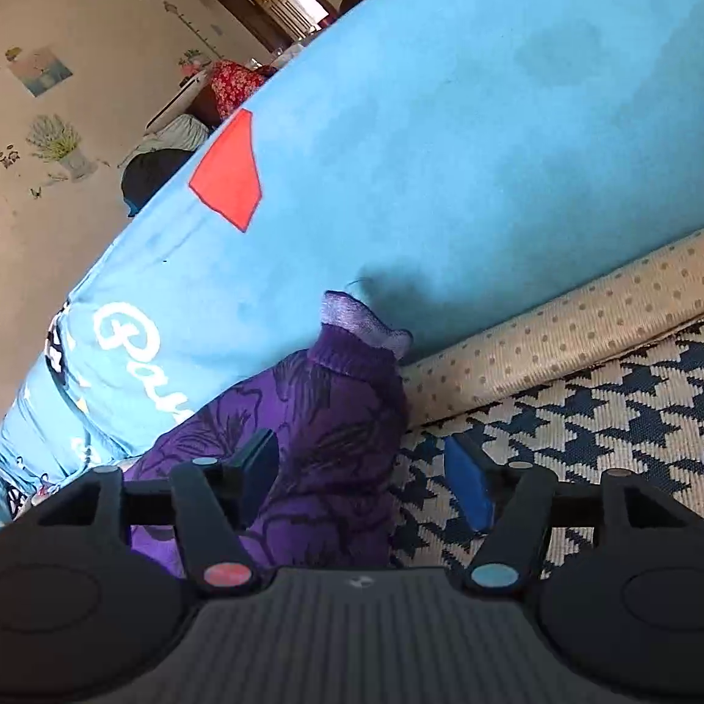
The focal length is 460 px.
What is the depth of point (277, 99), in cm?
20.3
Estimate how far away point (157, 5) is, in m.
2.41
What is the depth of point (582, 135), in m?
0.15
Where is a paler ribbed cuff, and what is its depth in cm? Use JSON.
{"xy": [357, 320], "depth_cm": 19.8}
